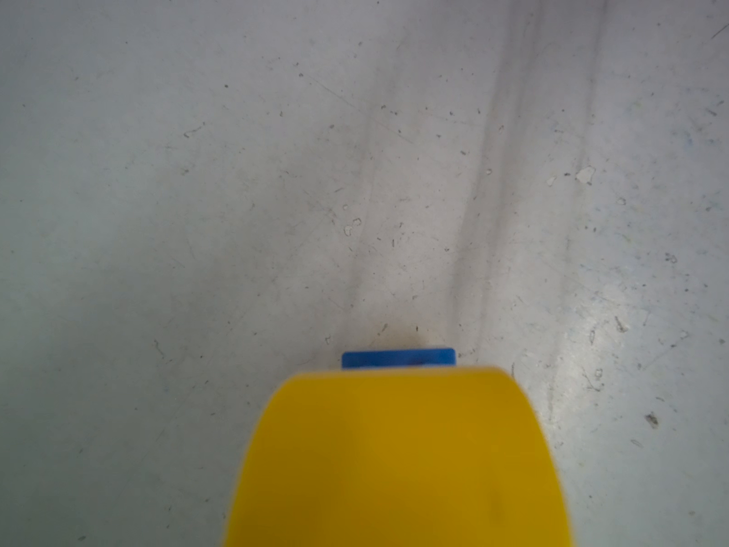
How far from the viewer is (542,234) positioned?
115 millimetres

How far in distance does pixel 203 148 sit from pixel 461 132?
11.1cm

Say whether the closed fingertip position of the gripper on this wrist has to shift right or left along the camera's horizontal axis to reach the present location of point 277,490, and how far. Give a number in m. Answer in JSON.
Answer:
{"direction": "left", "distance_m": 0.027}

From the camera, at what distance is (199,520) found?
115 millimetres

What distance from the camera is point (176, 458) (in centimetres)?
11.9

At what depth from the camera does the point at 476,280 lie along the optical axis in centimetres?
11.6

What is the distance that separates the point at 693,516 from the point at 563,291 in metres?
0.09

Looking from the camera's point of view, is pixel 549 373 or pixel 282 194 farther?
pixel 282 194

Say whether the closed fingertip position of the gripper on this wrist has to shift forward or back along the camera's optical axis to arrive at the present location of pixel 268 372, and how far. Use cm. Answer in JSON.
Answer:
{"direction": "forward", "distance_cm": 2.7}

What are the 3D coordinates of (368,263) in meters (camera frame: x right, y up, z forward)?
(0.003, 0.004, 0.123)

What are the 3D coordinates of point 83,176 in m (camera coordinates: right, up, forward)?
(-0.116, 0.038, 0.146)

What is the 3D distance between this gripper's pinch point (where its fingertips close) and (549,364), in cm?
6.1

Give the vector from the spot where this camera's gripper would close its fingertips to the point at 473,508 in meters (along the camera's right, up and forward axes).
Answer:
(0.004, 0.016, -0.048)

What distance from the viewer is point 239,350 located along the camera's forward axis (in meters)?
0.12

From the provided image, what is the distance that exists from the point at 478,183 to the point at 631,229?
6.4 cm

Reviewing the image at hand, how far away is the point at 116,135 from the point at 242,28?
7.1 centimetres

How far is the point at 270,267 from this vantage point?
12.8 centimetres

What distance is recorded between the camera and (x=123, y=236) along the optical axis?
0.14 metres

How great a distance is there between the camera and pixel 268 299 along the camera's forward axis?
12.6 cm

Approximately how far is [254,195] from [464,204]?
3.43 inches

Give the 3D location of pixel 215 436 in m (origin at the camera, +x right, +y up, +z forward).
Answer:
(-0.053, -0.055, 0.119)

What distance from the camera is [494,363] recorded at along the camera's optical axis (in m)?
0.11

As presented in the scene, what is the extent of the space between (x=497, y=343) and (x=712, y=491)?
8.9 centimetres

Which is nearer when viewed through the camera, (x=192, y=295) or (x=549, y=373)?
(x=549, y=373)

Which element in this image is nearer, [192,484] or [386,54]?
[192,484]
